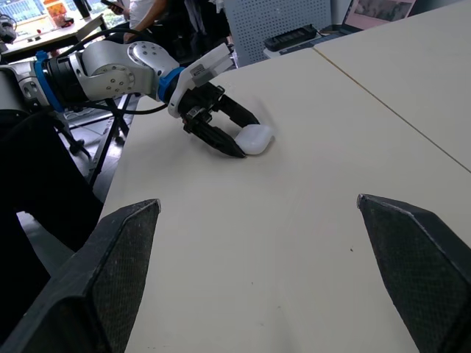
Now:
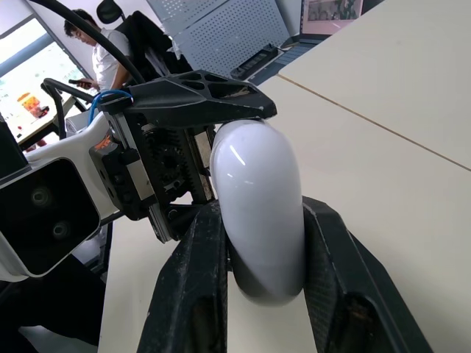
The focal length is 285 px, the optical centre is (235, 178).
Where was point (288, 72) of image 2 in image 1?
[321, 49]
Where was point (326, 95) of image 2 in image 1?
[351, 76]
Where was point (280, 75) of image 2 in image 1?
[315, 49]
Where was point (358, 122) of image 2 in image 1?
[372, 104]
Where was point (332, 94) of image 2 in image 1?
[356, 76]
